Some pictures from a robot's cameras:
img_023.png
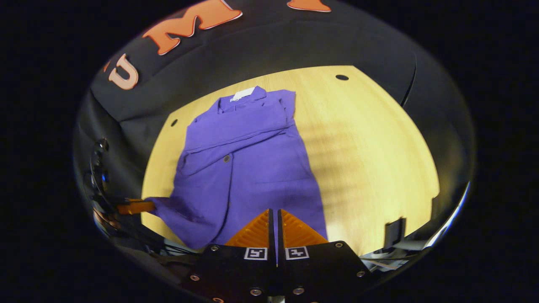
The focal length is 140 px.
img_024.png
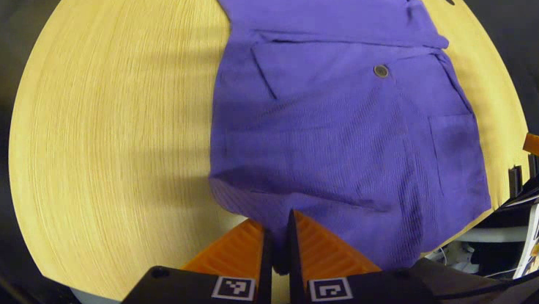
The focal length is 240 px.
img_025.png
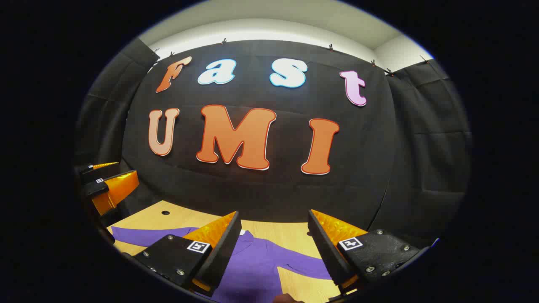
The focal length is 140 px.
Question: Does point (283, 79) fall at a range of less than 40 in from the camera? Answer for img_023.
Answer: Yep

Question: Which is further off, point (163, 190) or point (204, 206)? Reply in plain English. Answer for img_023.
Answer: It would be point (163, 190).

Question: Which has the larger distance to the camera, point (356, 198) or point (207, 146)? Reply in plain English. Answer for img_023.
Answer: Looks like point (207, 146).

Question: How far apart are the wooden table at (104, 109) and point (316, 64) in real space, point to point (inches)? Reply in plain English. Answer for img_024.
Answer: Best guess: 11.3 in.

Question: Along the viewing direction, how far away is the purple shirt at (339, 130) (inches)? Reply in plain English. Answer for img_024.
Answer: Somewhere near 10.5 in.

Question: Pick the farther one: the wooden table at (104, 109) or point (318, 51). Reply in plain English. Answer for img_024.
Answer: Point (318, 51), by depth.

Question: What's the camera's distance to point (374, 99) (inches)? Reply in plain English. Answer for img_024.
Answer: 11.1 in from the camera.

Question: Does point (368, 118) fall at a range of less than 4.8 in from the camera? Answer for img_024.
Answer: Nope

